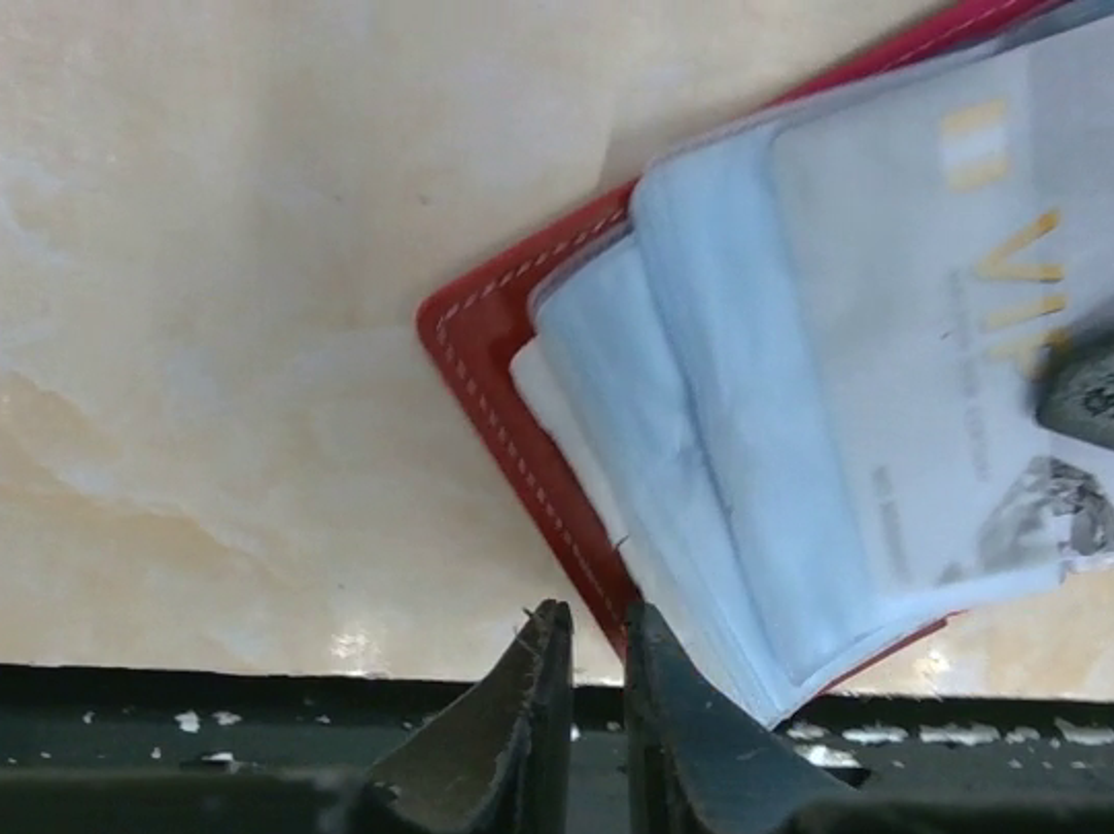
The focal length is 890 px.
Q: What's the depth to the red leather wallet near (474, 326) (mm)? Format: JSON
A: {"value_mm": 133}
